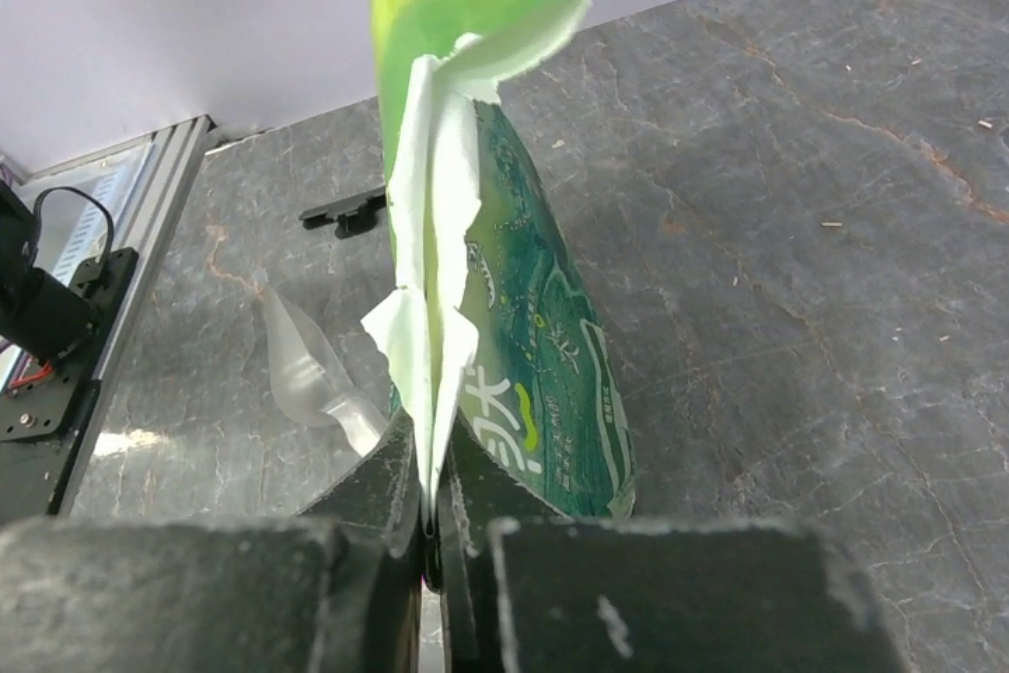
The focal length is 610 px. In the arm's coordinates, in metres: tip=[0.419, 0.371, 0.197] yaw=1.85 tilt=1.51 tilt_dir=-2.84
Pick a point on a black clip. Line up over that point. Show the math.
Black clip: at (355, 211)
Going straight down, the gripper lands at: (429, 409)
Gap right in the picture ≈ -0.120 m
Gap up in the picture ≈ 0.297 m
Picture right, in the arm's axes = (cos(yaw), sin(yaw)) = (cos(1.85), sin(1.85)) = (-0.276, 0.961)
Picture up, in the arm's axes = (-sin(yaw), cos(yaw)) = (-0.961, -0.276)
Move = gap right · picture right + gap up · picture up = -0.120 · (-0.276, 0.961) + 0.297 · (-0.961, -0.276) = (-0.252, -0.197) m
New position = tip + move = (0.419, 0.371) + (-0.252, -0.197) = (0.167, 0.174) m
Length of the move = √((-0.252)² + (-0.197)²) = 0.320 m
Lined up before moving (within 0.02 m)? 0.320 ≥ 0.02, so no
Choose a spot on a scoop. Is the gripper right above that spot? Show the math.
Scoop: at (323, 400)
Going straight down, the gripper lands at: (429, 409)
Gap right in the picture ≈ -0.114 m
Gap up in the picture ≈ 0.104 m
Picture right, in the arm's axes = (cos(yaw), sin(yaw)) = (cos(1.85), sin(1.85)) = (-0.276, 0.961)
Picture up, in the arm's axes = (-sin(yaw), cos(yaw)) = (-0.961, -0.276)
Move = gap right · picture right + gap up · picture up = -0.114 · (-0.276, 0.961) + 0.104 · (-0.961, -0.276) = (-0.068, -0.138) m
New position = tip + move = (0.419, 0.371) + (-0.068, -0.138) = (0.351, 0.233) m
Length of the move = √((-0.068)² + (-0.138)²) = 0.154 m
Lined up (within 0.02 m)? 0.154 ≥ 0.02, so no
